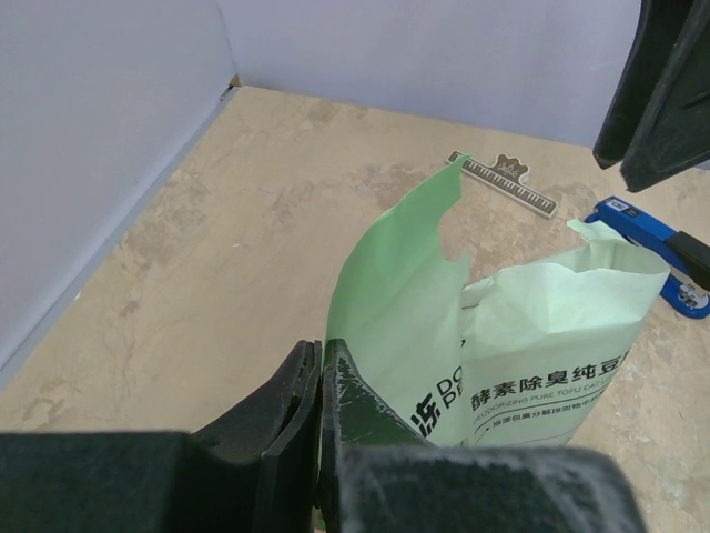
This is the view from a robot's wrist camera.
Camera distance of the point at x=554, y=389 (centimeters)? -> Around 21.9 centimeters
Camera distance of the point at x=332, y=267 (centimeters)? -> Around 53.5 centimeters
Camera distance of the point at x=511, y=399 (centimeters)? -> Around 22.2 centimeters
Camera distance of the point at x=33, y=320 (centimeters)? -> Around 51.6 centimeters
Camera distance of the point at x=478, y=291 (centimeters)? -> Around 19.7 centimeters
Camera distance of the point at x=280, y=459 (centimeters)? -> Around 6.2 centimeters
